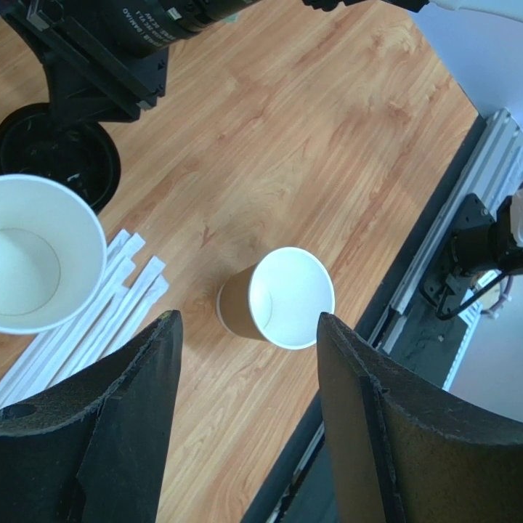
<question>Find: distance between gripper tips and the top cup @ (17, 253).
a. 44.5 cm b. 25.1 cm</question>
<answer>b</answer>
